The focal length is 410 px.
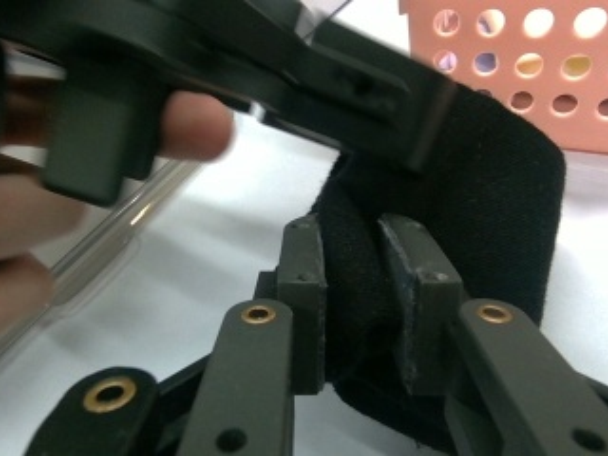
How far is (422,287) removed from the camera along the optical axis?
71 mm

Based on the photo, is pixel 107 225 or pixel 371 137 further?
pixel 107 225

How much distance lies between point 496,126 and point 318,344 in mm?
62

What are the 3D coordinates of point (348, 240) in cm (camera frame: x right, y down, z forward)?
(1.0, 0.3, 9.2)

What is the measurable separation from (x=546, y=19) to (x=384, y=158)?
0.098 meters

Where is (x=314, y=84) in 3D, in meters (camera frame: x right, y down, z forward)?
(0.002, -0.029, 0.084)

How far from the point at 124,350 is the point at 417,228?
113 mm

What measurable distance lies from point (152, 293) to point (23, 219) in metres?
0.070

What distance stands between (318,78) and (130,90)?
0.039 m

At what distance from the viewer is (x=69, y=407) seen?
0.171ft

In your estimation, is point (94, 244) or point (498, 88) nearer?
point (498, 88)

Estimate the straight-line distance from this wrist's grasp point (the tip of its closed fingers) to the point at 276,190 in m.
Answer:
0.082

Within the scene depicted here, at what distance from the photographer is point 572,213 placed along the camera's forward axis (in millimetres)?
145

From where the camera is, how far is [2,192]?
0.312 ft

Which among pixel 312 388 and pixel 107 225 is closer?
pixel 312 388

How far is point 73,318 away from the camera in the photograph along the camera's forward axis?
16.2cm

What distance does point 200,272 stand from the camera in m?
0.164

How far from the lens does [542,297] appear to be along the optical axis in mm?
92

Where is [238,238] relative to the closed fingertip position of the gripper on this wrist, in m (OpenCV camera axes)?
(-0.040, -0.002, 0.060)

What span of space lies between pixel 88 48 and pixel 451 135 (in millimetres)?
76

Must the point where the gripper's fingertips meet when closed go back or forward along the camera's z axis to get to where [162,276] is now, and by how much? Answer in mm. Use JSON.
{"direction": "forward", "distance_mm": 55}

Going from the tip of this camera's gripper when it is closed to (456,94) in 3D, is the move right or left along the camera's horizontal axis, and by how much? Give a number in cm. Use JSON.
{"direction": "right", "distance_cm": 2.2}

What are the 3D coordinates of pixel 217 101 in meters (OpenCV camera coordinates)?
(-0.024, -0.035, 0.114)

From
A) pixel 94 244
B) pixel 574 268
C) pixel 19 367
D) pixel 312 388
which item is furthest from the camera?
pixel 94 244

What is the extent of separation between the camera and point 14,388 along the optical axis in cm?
14.7

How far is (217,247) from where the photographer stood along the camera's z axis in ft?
0.559

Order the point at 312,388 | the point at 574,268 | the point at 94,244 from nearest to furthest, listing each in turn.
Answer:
the point at 312,388 < the point at 574,268 < the point at 94,244
